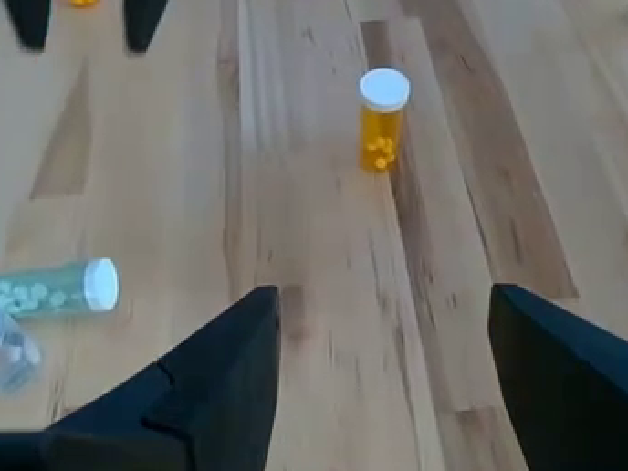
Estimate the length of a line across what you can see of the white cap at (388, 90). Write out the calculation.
Real span ≈ 2.6 cm
Edge pixels: (360, 90), (409, 90)
Span in the image = 409 - 360 = 49 px
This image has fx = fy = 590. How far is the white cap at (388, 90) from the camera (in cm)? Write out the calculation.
Distance = focal length * real span / span in the image = 590 * 2.6 / 49 = 31.3 cm
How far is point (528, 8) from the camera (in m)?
0.436
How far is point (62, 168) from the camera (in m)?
0.355
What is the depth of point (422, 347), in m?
0.295
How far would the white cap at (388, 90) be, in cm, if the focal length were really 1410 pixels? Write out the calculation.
Distance = focal length * real span / span in the image = 1410 * 2.6 / 49 = 74.8 cm
